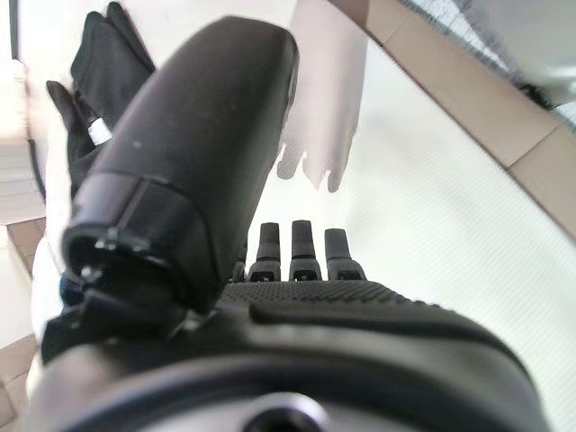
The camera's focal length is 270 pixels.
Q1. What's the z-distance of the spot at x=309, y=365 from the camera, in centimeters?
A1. The depth is 5 cm.

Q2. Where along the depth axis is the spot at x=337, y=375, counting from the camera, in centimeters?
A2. It's about 5 cm away.

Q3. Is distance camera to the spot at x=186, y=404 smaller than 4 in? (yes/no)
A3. Yes.

